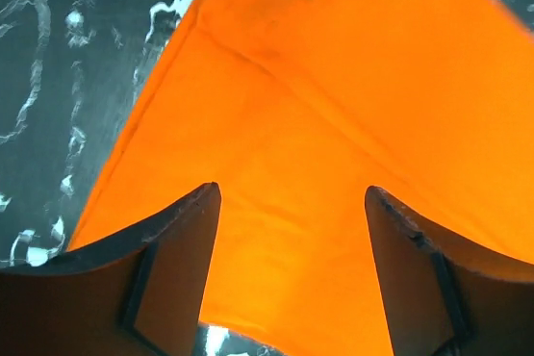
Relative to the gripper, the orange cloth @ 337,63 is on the right.
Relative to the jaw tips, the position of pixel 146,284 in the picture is lower.
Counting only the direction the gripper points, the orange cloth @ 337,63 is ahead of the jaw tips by 5 inches.
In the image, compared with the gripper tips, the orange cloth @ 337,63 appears higher.
